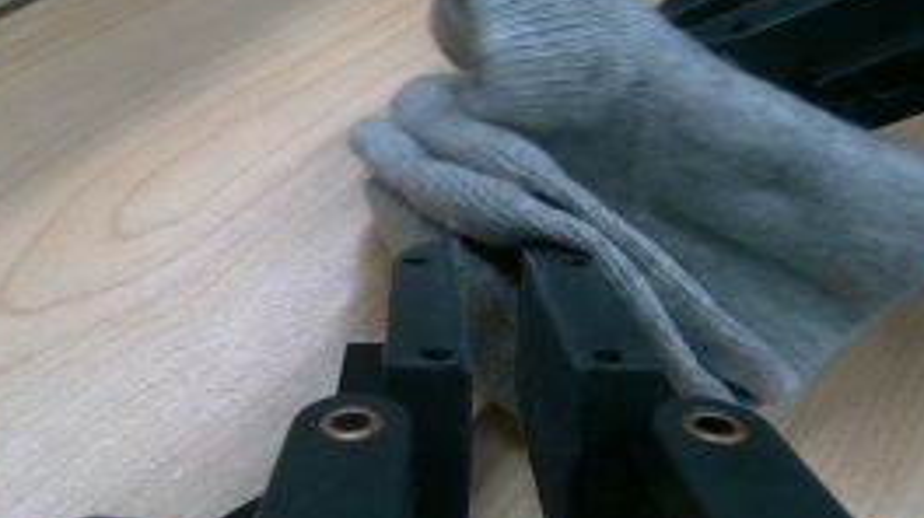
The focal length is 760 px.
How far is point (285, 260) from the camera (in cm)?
13.4
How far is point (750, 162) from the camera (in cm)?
9.6
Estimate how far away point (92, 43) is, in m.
0.159
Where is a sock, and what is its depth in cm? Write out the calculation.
Pixel: (656, 173)
Endpoints: (445, 57), (860, 329)
Size in the image = √((860 − 445)² + (329 − 57)²) = 496 px
Physical size ≈ 6.4 cm
Distance = focal length × physical size / size in the image = 760 × 6.4 / 496 = 9.8 cm
